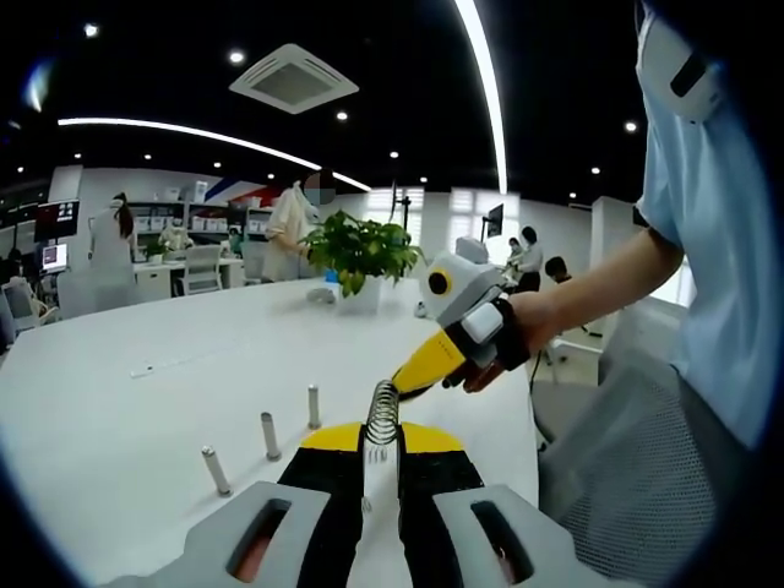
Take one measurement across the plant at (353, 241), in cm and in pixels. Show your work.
Real size: about 28.1 cm
Endpoints: (329, 216), (386, 277)
Apparent size = sqrt((386 - 329)^2 + (277 - 216)^2) = 83 px
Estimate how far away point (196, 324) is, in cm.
56.8
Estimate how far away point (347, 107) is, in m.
2.680
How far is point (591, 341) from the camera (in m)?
3.079
